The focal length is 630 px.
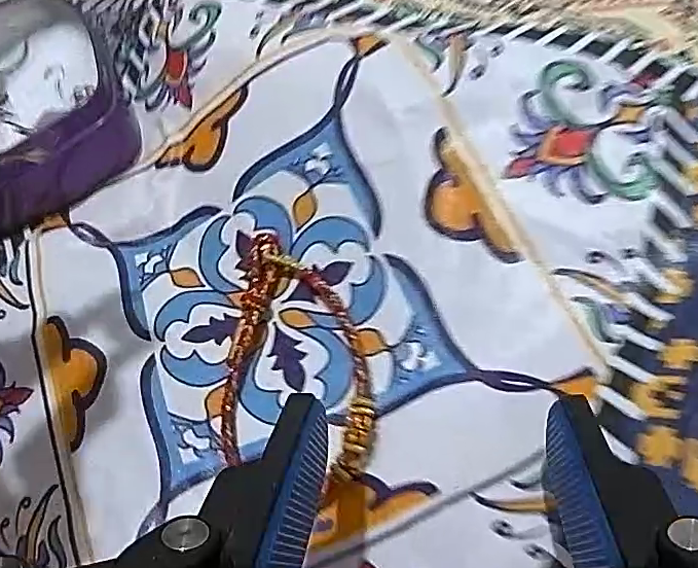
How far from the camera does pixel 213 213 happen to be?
196mm

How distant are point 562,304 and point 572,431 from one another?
0.065 metres

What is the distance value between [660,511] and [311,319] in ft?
0.377

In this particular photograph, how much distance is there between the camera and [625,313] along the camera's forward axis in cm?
15.3

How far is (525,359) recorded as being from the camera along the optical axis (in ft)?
0.515

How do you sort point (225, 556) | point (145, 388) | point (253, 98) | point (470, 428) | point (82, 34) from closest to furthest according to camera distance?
point (225, 556), point (470, 428), point (145, 388), point (253, 98), point (82, 34)

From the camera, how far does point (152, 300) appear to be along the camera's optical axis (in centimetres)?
18.7

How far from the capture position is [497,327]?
0.533 ft

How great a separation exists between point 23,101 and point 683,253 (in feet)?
0.753

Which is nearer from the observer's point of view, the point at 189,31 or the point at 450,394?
the point at 450,394

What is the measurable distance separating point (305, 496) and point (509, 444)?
2.51 inches

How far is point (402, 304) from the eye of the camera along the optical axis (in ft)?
0.562

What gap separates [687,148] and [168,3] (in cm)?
19.5

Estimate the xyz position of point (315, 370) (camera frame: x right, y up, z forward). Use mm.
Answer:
(-9, -23, 171)

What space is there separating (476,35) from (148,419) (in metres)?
0.150

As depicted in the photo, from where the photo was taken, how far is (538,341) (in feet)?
0.518

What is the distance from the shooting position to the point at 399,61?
0.606 feet

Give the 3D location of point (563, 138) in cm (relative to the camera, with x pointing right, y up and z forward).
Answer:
(6.1, 4.2, 17.1)

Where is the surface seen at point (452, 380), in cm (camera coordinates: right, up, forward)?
(2.6, -2.5, 16.1)

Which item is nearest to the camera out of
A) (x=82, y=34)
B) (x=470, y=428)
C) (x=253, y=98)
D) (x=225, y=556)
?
(x=225, y=556)

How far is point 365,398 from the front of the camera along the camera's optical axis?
0.164 m

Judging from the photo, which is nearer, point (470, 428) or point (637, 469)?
point (637, 469)

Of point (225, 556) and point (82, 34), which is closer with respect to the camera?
point (225, 556)
